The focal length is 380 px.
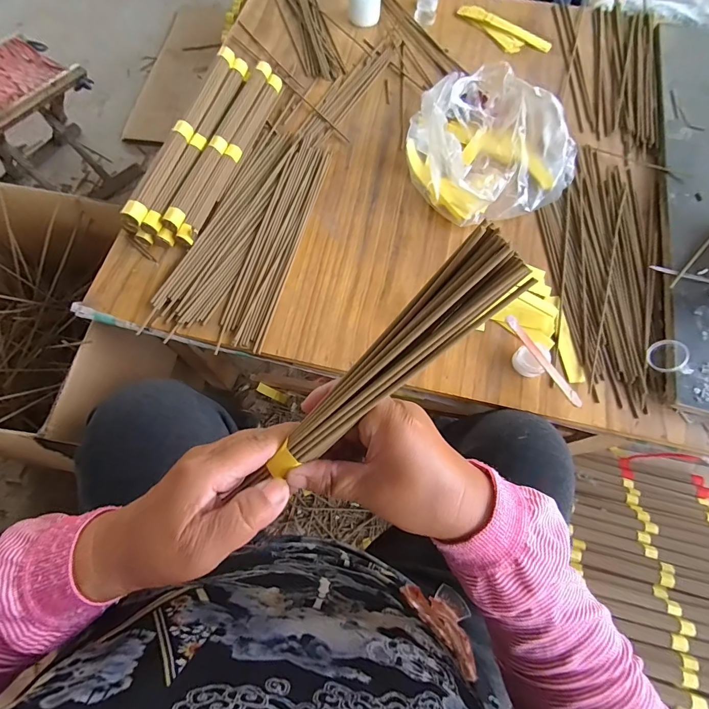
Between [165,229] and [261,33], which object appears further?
[261,33]

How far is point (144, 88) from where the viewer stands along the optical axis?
1.187 metres

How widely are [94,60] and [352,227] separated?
139.3 cm

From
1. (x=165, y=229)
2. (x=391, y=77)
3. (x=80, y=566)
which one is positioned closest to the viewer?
(x=80, y=566)

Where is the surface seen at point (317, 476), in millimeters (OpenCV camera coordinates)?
(-21, 71, 220)

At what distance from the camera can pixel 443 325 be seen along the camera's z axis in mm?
181

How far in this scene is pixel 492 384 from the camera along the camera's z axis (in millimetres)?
445

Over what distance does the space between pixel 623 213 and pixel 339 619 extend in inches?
23.35

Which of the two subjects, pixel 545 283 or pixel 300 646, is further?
pixel 545 283

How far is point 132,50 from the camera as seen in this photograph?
4.066 ft

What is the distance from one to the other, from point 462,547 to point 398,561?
23.5cm

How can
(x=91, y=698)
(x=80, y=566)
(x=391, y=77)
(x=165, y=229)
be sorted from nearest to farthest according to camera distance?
(x=91, y=698)
(x=80, y=566)
(x=165, y=229)
(x=391, y=77)

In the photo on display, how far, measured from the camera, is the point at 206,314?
0.469 metres

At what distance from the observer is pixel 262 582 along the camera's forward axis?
0.274 metres

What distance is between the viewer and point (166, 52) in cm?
123.7

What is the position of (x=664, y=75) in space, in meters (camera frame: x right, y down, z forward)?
(0.495, -0.444, 0.606)

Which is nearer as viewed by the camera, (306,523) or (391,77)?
(391,77)

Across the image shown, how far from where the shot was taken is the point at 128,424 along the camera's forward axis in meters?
0.396

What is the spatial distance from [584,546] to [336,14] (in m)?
1.019

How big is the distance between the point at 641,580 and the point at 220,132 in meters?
0.951

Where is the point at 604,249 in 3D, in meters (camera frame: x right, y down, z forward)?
(0.328, -0.138, 0.499)

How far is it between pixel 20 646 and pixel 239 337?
311mm

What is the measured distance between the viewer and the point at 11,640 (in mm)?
204
